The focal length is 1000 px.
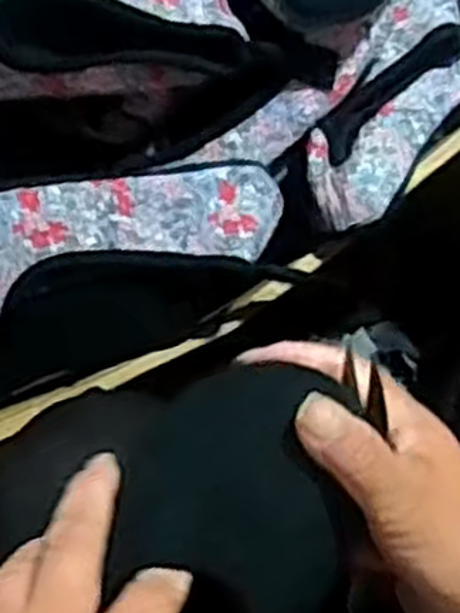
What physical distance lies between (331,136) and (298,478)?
13.51 inches

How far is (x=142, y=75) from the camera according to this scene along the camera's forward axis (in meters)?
0.616

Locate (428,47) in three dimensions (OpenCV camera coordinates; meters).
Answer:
(0.136, -0.179, 0.687)

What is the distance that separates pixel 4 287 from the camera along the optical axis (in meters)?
0.599

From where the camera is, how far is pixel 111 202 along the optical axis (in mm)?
611

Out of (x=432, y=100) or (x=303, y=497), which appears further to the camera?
(x=432, y=100)

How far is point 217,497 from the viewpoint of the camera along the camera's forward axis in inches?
14.68

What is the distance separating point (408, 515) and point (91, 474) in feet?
0.401

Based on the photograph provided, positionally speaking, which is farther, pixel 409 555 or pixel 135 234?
pixel 135 234

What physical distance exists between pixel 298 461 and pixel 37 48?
1.007ft

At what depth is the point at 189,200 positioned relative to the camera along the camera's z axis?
24.43 inches

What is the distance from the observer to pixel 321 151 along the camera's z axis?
2.187 feet

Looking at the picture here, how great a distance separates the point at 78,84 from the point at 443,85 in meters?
0.257

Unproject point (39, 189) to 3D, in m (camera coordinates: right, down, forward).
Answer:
(-0.115, -0.070, 0.600)

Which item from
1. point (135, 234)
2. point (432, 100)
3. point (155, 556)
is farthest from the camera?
point (432, 100)

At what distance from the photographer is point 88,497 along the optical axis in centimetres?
37.5

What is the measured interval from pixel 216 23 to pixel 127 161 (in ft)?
0.357

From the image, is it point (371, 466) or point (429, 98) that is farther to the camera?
point (429, 98)

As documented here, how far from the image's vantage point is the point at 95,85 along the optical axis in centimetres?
60.0

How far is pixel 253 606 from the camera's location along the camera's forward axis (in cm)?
37.9

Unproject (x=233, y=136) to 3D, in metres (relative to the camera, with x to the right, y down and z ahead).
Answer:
(0.002, -0.111, 0.653)

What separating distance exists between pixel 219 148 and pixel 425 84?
15.4cm

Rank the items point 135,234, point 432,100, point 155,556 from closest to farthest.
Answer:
point 155,556
point 135,234
point 432,100
